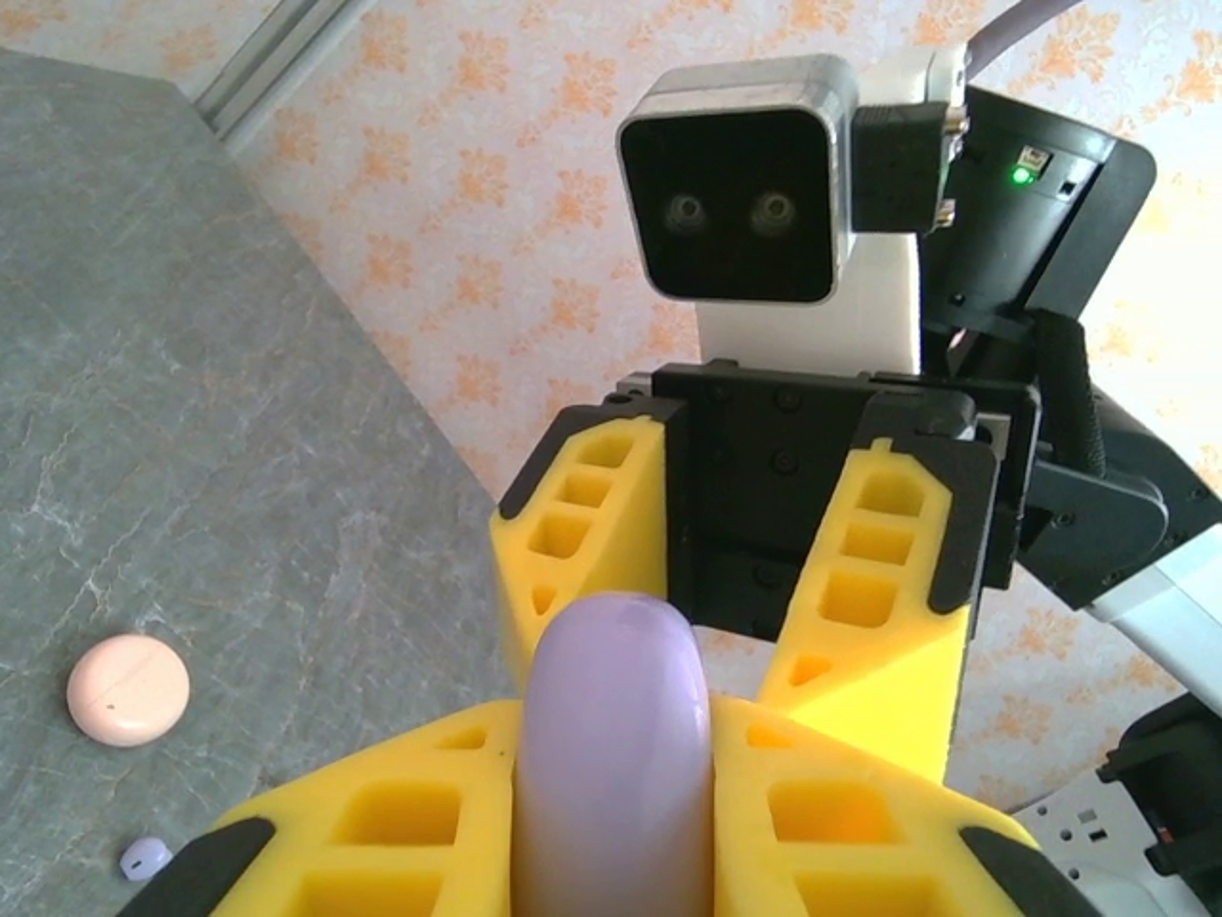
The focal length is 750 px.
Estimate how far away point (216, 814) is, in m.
0.350
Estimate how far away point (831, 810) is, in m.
0.070
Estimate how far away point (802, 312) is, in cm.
17.1
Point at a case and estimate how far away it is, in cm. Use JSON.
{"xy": [615, 726], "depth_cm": 7.0}
